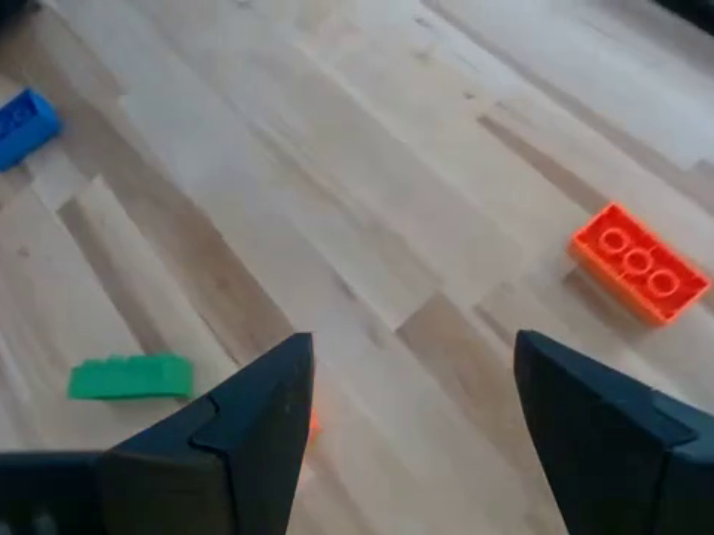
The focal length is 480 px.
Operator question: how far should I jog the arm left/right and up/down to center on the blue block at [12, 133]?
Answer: left: 29.5 centimetres, up: 2.4 centimetres
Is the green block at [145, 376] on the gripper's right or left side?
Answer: left
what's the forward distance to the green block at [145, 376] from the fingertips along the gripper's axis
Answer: 15.2 centimetres
